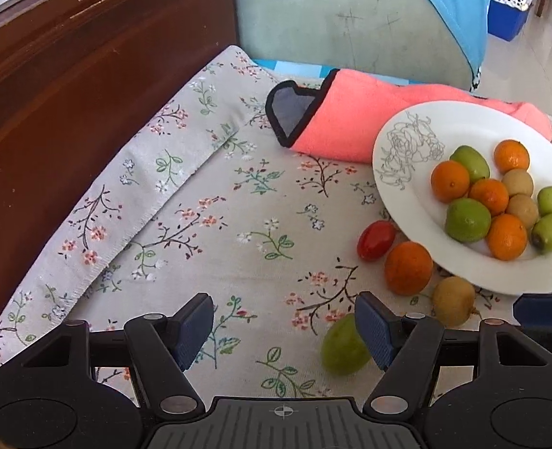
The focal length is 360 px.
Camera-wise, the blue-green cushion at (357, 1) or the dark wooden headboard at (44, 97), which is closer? dark wooden headboard
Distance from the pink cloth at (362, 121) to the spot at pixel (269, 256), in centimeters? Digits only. 15.0
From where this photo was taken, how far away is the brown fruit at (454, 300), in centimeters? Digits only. 18.6
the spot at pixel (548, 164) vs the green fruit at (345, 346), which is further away spot at pixel (548, 164)
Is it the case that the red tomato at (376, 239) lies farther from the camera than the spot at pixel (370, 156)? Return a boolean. False
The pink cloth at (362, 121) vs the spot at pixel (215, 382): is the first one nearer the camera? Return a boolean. False
